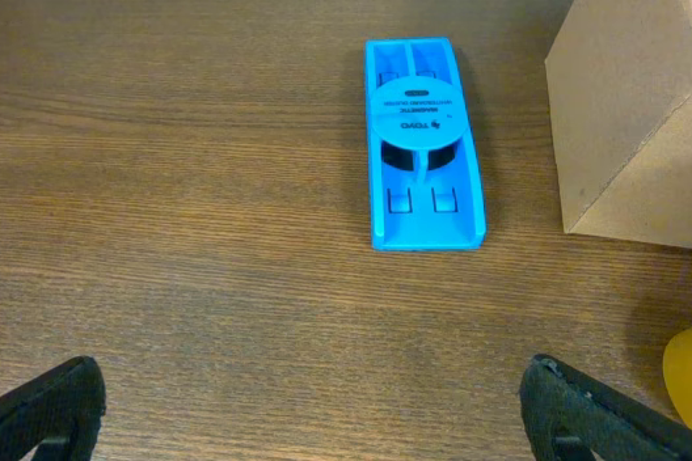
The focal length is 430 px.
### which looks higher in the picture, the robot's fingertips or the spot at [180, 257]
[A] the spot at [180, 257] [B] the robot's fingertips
A

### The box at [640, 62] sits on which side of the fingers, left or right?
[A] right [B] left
A

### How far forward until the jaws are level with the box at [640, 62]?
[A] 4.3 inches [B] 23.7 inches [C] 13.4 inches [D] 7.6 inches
A

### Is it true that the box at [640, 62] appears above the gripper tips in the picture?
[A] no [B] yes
B

